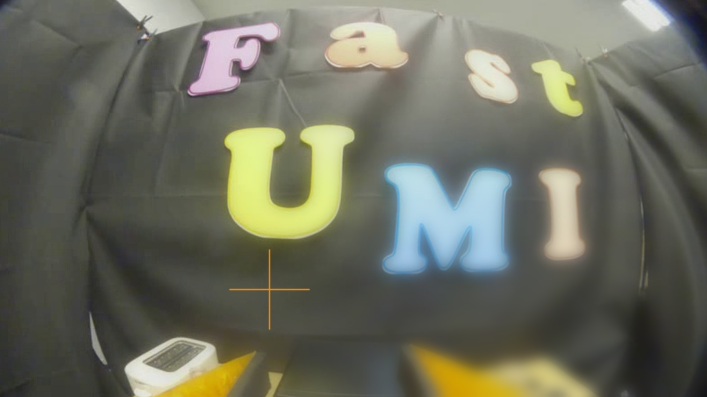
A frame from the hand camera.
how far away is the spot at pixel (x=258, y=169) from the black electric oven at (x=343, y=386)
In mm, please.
Around 639 mm, point to point.
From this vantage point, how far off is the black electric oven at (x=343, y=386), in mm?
About 383 mm.
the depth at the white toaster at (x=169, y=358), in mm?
The camera is 435 mm from the white toaster at (x=169, y=358).
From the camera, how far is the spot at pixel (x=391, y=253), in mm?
I'd estimate 733 mm.
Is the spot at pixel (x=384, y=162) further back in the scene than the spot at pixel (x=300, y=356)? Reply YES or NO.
YES.
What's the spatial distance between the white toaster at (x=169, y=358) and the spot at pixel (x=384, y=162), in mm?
I'd say 779 mm.
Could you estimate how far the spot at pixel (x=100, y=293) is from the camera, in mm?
The camera is 612 mm from the spot at pixel (x=100, y=293).
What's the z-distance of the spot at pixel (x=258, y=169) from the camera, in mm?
About 761 mm from the camera.
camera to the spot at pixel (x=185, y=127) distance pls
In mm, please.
Looks like 786 mm.
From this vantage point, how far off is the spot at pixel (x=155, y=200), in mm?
Looks like 714 mm.
